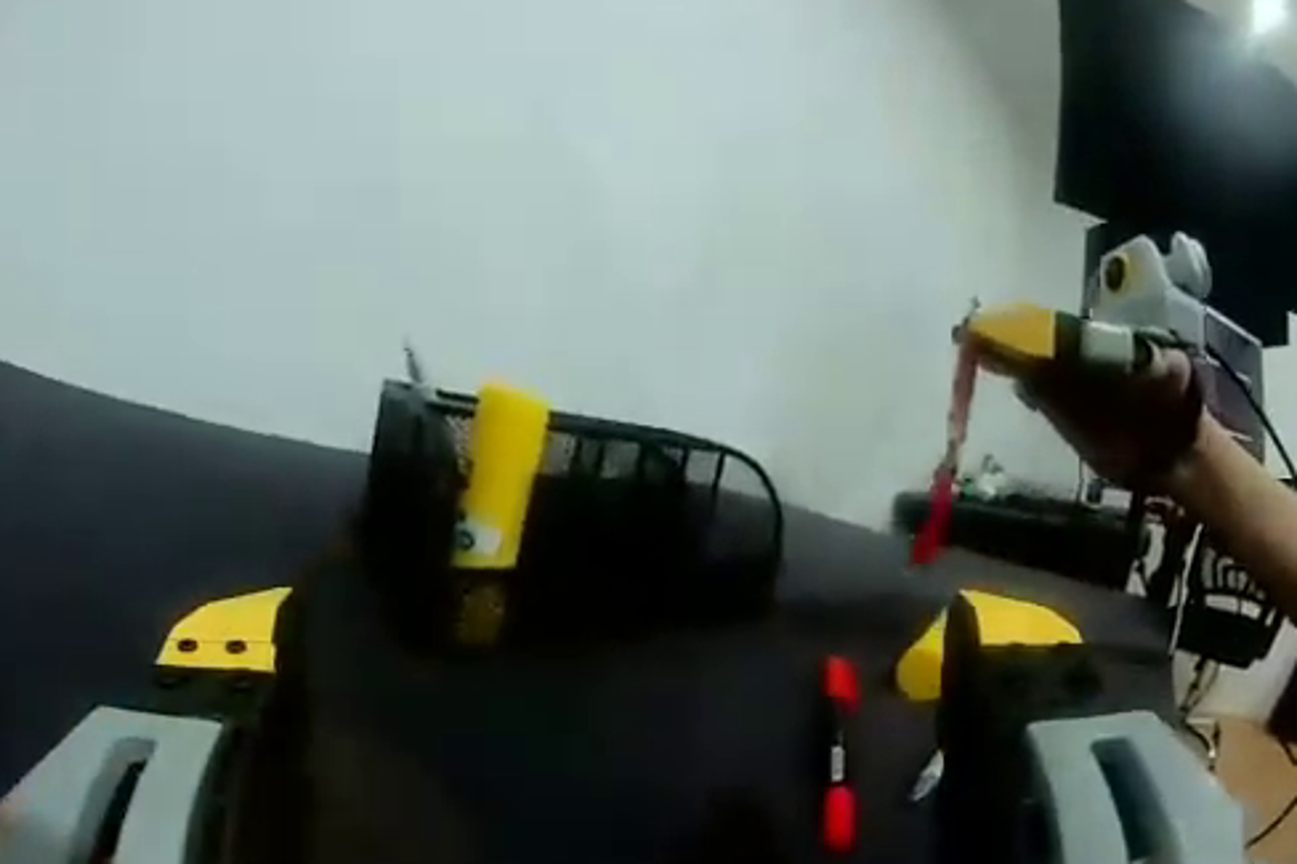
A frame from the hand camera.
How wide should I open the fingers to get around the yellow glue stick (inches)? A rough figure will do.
Roughly 1 inch.
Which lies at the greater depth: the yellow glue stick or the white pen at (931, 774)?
The yellow glue stick.
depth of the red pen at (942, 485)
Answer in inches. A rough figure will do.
Roughly 9 inches.
